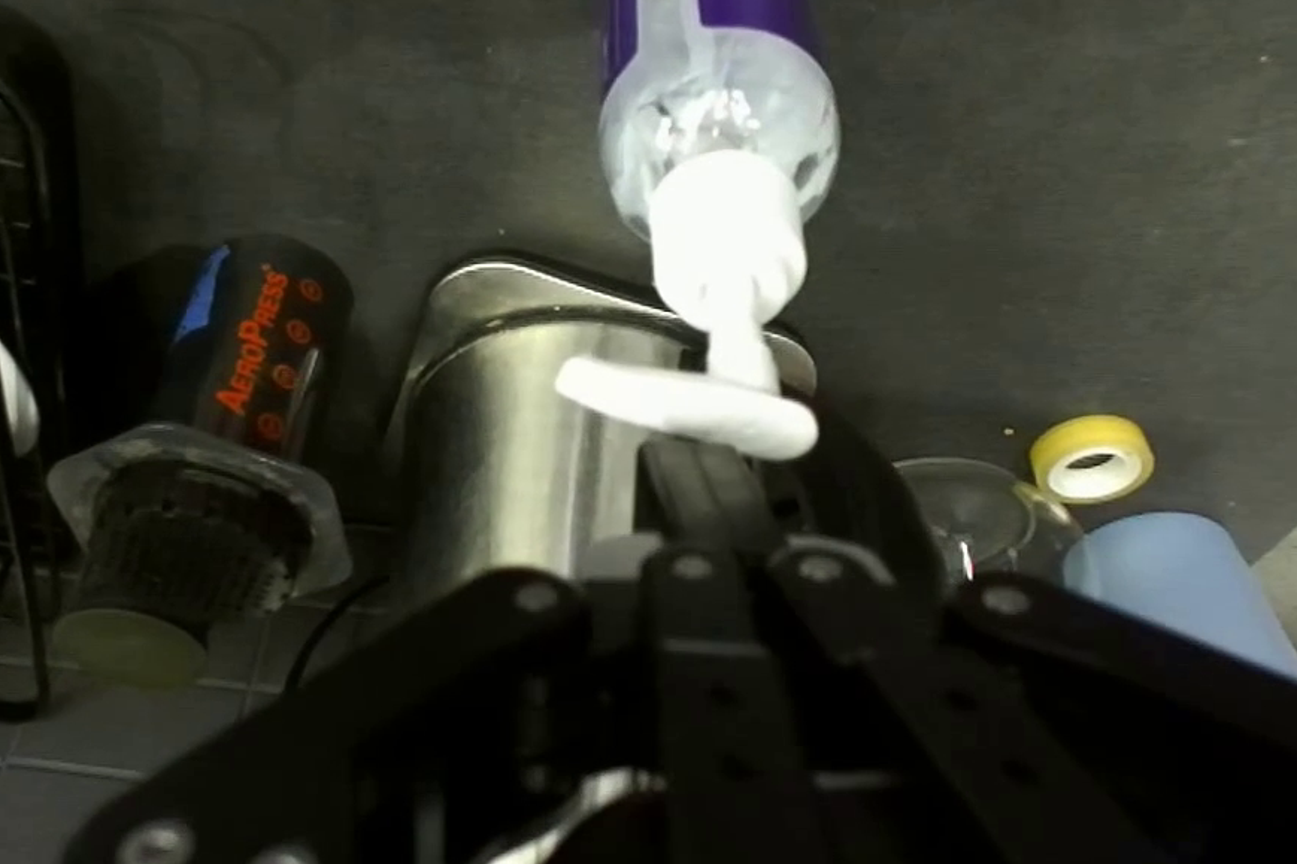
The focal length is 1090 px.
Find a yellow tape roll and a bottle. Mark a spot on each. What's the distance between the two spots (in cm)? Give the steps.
Yellow tape roll: at (1090, 457), depth ≈ 48.1 cm
Bottle: at (718, 133), depth ≈ 20.0 cm
Difference across the image ≈ 23.2 cm
Depth difference = 48.1 − 20.0 = 28.1 cm
Total distance = √(difference across the image² + depth difference²) = √(23.2² + 28.1²) = 36.4 cm
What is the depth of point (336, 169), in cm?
40.9
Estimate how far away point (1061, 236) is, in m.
0.399
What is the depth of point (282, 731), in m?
0.097
